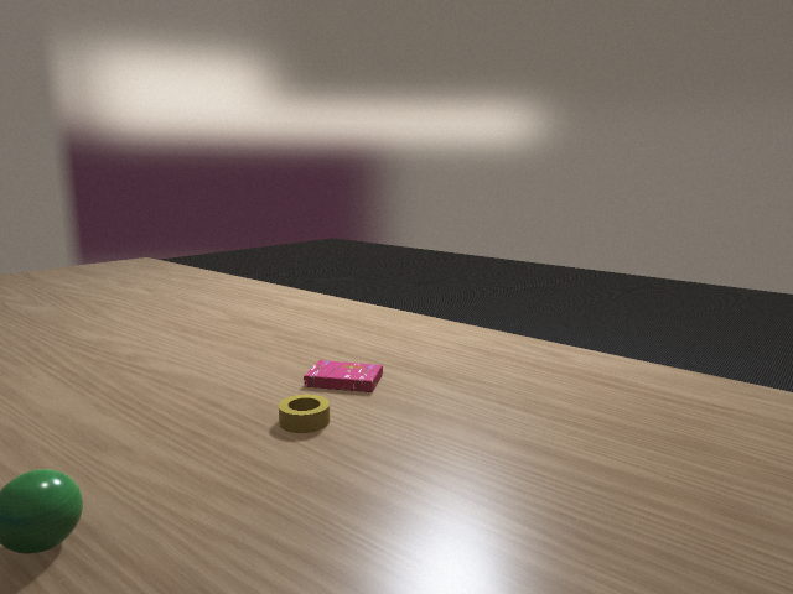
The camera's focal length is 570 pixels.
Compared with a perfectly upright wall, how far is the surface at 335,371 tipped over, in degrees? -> 89
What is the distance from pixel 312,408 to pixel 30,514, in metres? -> 0.273
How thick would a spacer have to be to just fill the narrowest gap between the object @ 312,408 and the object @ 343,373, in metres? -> 0.063
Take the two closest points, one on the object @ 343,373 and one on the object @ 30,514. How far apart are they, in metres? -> 0.289
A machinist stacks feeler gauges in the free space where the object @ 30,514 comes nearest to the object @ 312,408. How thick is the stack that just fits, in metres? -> 0.192
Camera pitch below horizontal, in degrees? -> 13
